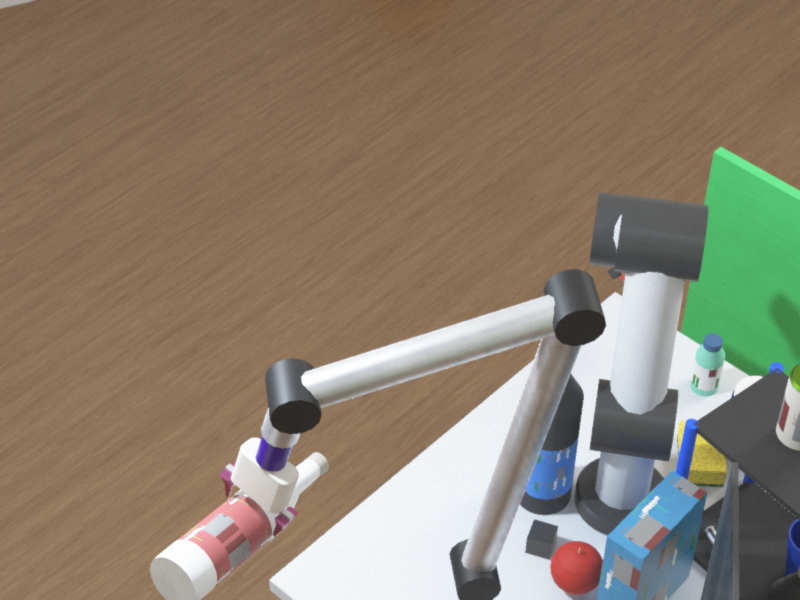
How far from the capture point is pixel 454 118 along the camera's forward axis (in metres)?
4.40

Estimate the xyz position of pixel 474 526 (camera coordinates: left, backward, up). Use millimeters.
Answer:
(-101, -2440, -306)

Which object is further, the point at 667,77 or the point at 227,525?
the point at 667,77

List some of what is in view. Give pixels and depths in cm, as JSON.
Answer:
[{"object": "bottle", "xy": [223, 541], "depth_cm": 227.7}]

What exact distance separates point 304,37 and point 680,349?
1888 mm

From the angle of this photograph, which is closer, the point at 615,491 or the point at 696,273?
the point at 696,273

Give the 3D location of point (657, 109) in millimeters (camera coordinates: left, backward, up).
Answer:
(-633, -4436, 468)

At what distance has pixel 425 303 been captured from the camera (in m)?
3.96

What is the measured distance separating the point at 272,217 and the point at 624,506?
5.287 feet

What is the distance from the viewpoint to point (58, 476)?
142.00 inches

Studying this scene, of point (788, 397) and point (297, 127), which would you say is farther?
point (297, 127)

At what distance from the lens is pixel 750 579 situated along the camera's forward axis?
270.0cm

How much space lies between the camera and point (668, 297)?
253.7 cm

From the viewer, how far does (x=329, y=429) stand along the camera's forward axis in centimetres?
370.3

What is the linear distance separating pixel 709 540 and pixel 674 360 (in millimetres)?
390

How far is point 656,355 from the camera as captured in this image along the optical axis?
8.455ft

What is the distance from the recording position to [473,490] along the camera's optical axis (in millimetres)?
2823

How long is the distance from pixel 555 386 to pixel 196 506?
1.50m
